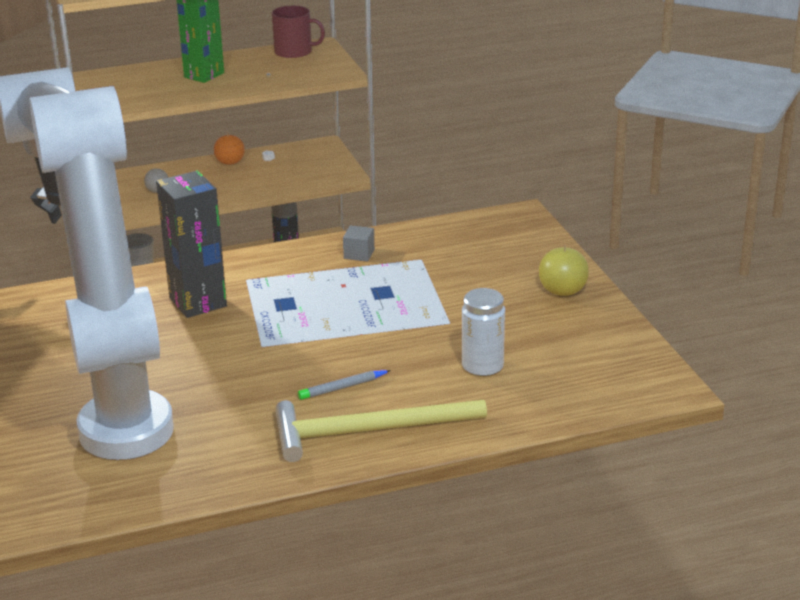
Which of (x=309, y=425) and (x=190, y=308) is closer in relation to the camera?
(x=309, y=425)

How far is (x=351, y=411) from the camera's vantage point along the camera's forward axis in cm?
210.4

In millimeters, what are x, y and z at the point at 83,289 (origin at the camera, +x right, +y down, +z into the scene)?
(-418, -14, 1940)

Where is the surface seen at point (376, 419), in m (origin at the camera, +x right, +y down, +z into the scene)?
(-0.033, 0.167, 2.048)

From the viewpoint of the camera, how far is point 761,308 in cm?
393.6

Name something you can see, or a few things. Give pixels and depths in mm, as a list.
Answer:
- box (192, 243): 2273 mm

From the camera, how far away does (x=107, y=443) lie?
199.7 cm

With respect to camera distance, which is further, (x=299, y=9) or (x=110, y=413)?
(x=299, y=9)

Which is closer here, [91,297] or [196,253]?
[91,297]

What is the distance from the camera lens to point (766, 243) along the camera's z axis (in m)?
4.245

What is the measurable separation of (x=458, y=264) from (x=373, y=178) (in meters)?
0.992

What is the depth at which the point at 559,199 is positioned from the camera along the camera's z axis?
450.7 centimetres

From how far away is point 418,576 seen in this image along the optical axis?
9.989 ft

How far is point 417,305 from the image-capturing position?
7.720 ft

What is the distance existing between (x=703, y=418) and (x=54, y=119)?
0.991m

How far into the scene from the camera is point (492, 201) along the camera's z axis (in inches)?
177.27

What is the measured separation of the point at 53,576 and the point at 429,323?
1.207 meters

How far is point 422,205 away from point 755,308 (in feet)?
3.566
